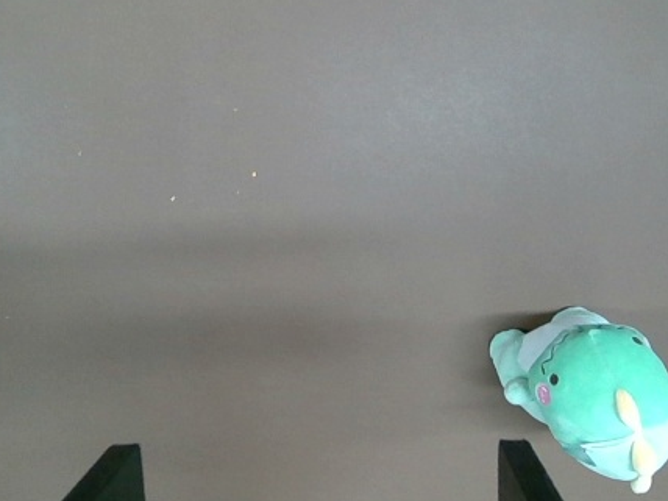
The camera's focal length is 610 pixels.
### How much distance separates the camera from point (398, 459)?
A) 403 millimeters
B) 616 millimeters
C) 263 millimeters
B)

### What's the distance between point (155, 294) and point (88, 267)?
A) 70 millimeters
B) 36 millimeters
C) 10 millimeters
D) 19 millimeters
A)

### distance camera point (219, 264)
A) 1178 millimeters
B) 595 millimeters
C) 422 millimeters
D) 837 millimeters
B)

